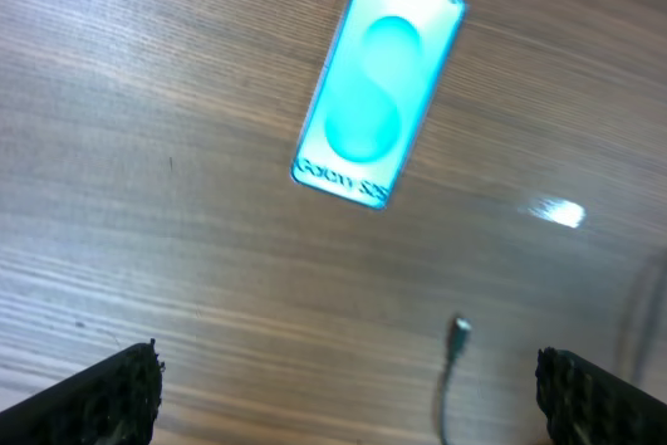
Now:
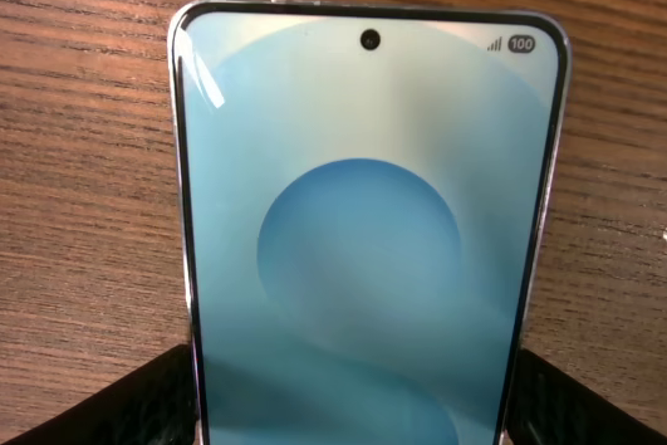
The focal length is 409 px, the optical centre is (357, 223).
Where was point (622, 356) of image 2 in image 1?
[465, 235]
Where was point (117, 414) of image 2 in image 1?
on the gripper
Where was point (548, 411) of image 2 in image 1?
on the gripper
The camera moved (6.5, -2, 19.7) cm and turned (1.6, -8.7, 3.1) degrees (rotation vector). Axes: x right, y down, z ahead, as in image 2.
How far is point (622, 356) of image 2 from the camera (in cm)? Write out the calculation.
In image 1: (465, 235)
Lens distortion: small
With the camera's turn undone = (465, 235) rotated by (-1.6, 8.7, -3.1) degrees = (536, 239)
Parallax in y = 239 − 356 = -117 px
Pixels from centre = 239 − 223 = 16 px
Depth = (focal length × move down − pixels from centre × move ahead) / parallax = (409 × (-2) − 16 × 19.7) / (-117) = (-818 − 315.2) / (-117) = -1133.2 / (-117) = 9.7 cm
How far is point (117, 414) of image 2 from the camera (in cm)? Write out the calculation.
In image 1: it moves with the camera, so can't triangulate
Estimated depth ≈ 6.5 cm
